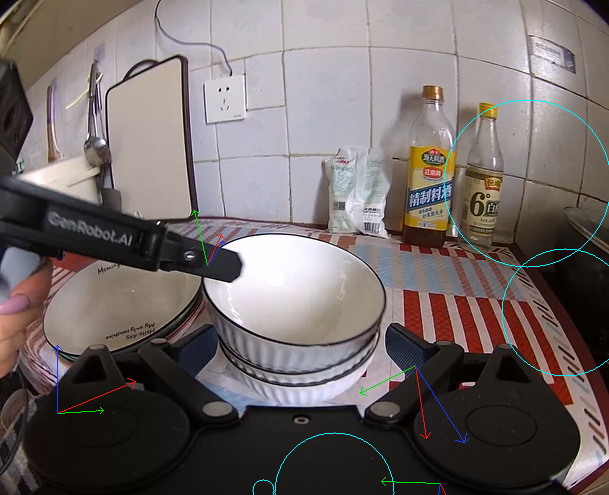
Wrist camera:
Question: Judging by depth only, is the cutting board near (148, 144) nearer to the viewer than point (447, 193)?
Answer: no

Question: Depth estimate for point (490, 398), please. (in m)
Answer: It's 0.053 m away.

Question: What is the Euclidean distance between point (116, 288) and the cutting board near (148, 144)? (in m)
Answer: Looks like 0.371 m.

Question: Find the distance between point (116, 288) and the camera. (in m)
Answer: Close to 0.317 m.

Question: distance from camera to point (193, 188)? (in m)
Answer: I'd estimate 0.535 m.

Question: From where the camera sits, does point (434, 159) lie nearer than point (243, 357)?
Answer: no

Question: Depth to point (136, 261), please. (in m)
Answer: It's about 0.100 m away.

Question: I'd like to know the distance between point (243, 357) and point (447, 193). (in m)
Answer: The distance is about 0.385 m.

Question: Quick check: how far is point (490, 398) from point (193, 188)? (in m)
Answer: Around 0.582 m.

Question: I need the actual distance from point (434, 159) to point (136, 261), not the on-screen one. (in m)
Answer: The distance is about 0.408 m.

